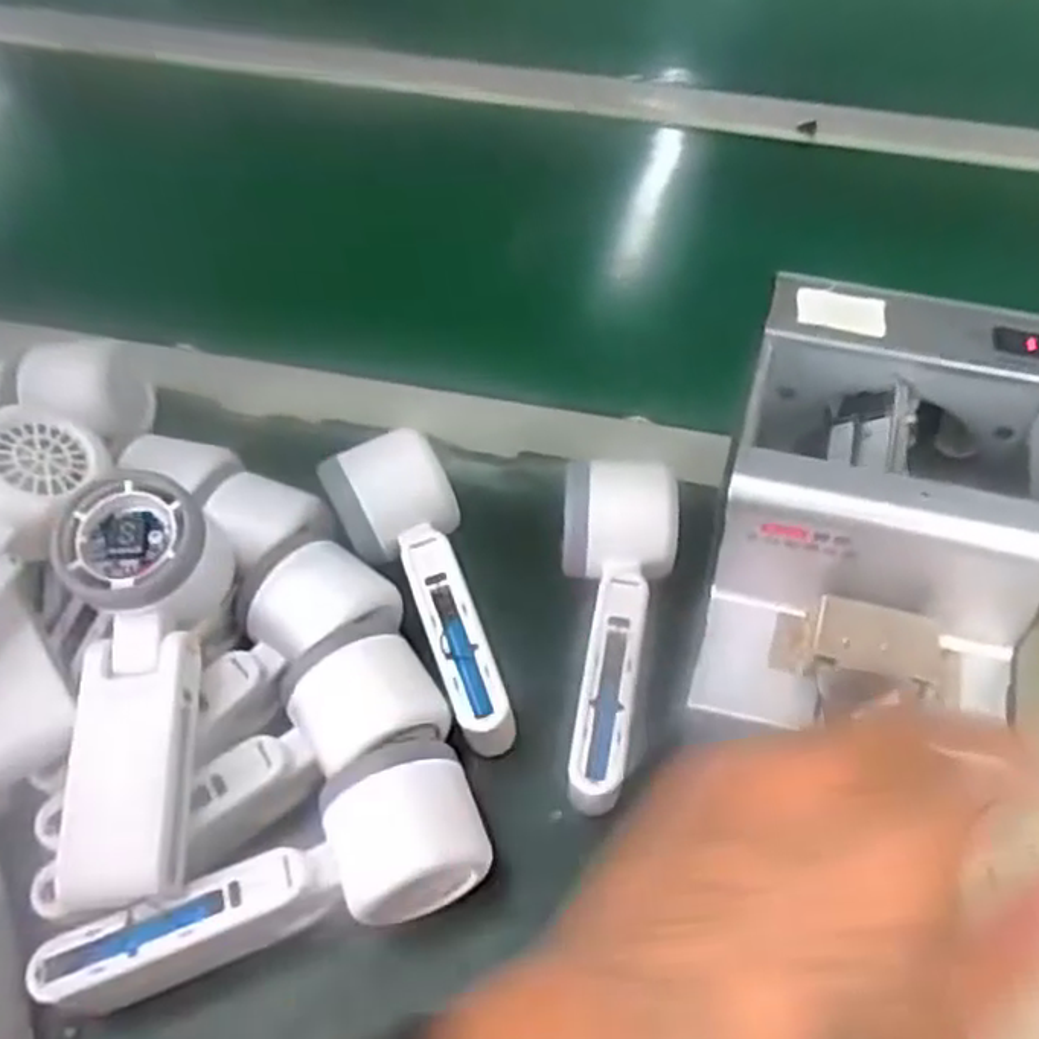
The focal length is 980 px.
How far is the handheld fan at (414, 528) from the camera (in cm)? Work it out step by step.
Edges: (359, 443), (511, 748)
Real size ≈ 16.0 cm
Size in the image = sqrt((511 - 359)^2 + (748 - 443)^2) = 341 px
Distance from the camera = focal length * real size / size in the image = 980 * 16.0 / 341 = 46.0 cm
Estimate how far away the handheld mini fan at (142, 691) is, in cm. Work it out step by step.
Edges: (139, 470), (142, 901)
Real size ≈ 17.7 cm
Size in the image = sqrt((142 - 139)^2 + (901 - 470)^2) = 431 px
Distance from the camera = focal length * real size / size in the image = 980 * 17.7 / 431 = 40.2 cm
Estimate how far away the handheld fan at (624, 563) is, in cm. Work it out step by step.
Edges: (611, 460), (611, 810)
Real size ≈ 16.0 cm
Size in the image = 810 - 460 = 350 px
Distance from the camera = focal length * real size / size in the image = 980 * 16.0 / 350 = 44.8 cm
